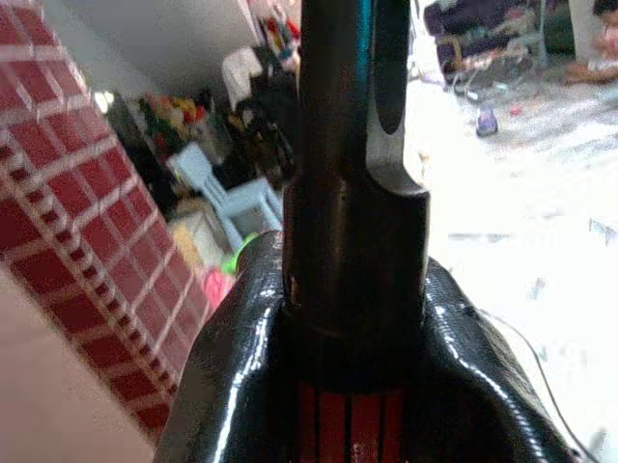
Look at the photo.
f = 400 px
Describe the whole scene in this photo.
A dark, shiny pole-like object fills the middle of a tilted indoor view. On the left are a tiled surface, a small chair and a cluttered pile of things against the wall. On the right is a bright, washed-out floor with a cable and a few scattered items, and part of a person shows at the upper right edge.

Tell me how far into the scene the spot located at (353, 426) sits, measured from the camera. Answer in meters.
0.061 metres from the camera.

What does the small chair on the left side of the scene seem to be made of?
Plastic

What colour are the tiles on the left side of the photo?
Dark red with pale grout lines

